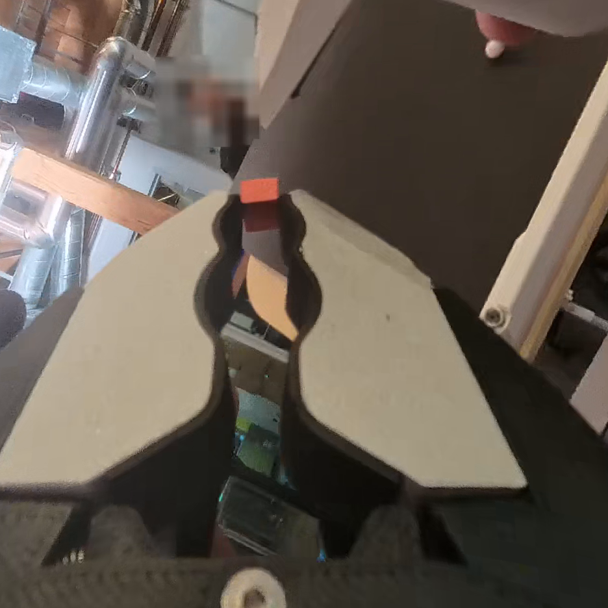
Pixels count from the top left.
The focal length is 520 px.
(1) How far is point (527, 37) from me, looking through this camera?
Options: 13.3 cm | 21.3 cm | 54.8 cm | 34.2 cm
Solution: 13.3 cm
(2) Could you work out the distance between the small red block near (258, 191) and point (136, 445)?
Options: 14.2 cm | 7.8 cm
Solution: 7.8 cm
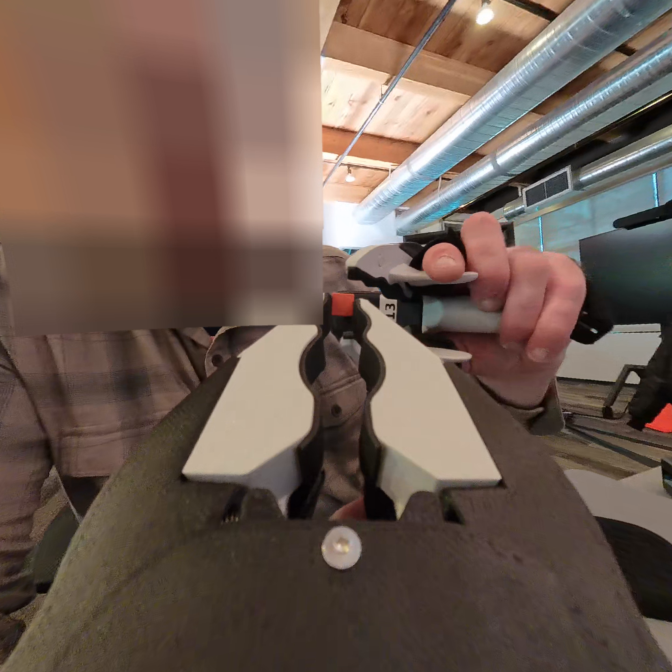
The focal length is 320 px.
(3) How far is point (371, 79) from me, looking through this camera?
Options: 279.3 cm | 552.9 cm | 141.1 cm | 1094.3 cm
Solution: 279.3 cm
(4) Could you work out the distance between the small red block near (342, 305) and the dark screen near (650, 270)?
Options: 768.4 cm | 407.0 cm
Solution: 407.0 cm
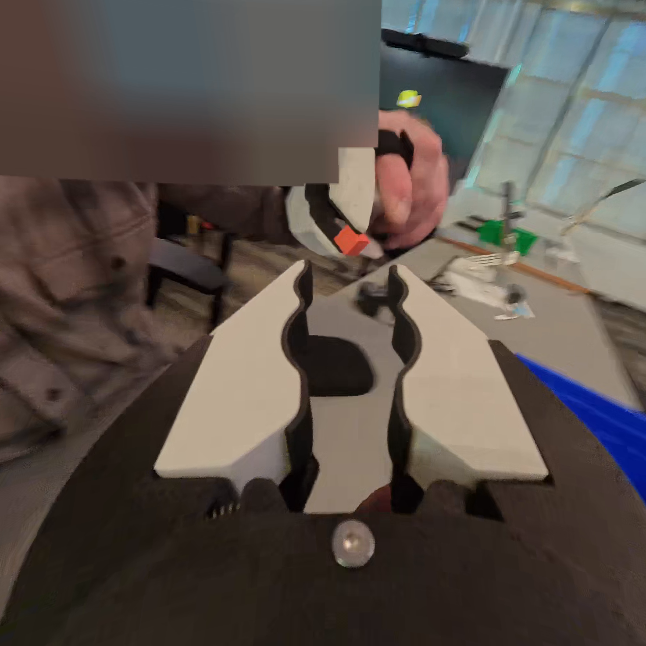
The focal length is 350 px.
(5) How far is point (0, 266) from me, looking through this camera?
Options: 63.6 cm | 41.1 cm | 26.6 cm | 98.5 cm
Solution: 26.6 cm
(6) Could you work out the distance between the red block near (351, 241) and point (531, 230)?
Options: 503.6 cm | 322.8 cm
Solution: 503.6 cm
